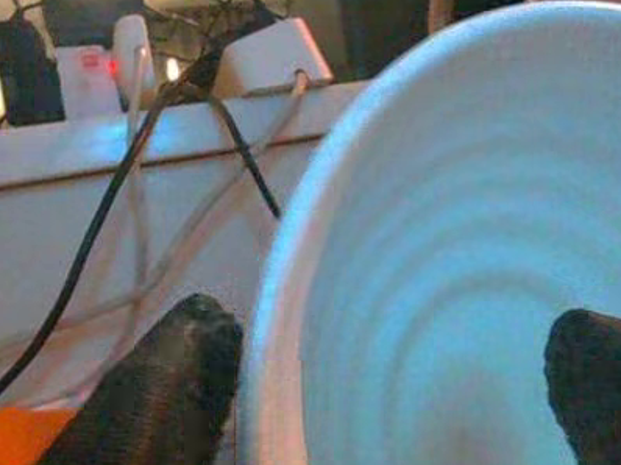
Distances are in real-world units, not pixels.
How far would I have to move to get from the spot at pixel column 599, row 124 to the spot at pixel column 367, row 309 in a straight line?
about 6.8 centimetres
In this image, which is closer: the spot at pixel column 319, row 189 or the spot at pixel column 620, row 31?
the spot at pixel column 319, row 189
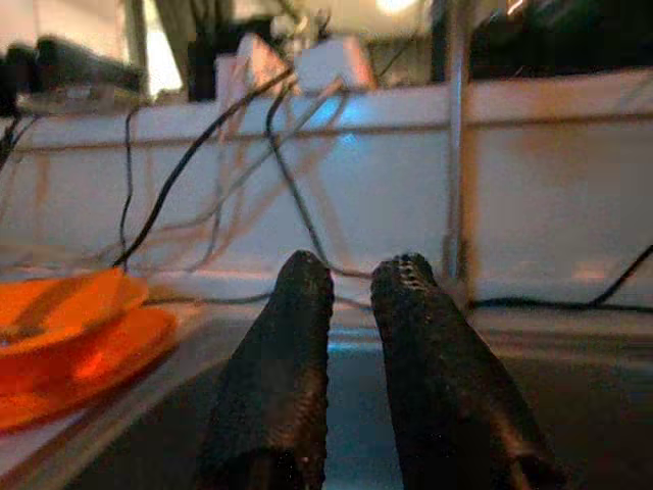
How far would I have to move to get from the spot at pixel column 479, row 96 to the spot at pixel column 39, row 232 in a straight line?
about 58.7 centimetres
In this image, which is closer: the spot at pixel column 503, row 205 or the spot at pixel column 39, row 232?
the spot at pixel column 503, row 205
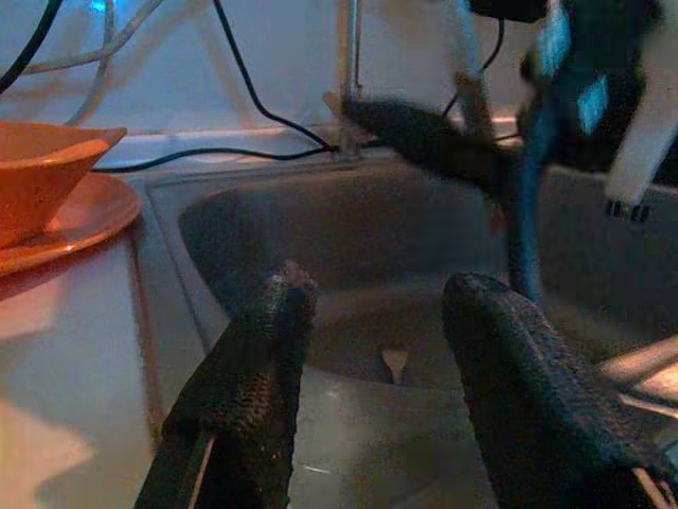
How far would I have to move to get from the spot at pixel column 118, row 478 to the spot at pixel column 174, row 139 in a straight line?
about 44.2 centimetres
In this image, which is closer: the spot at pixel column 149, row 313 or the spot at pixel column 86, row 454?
the spot at pixel column 86, row 454
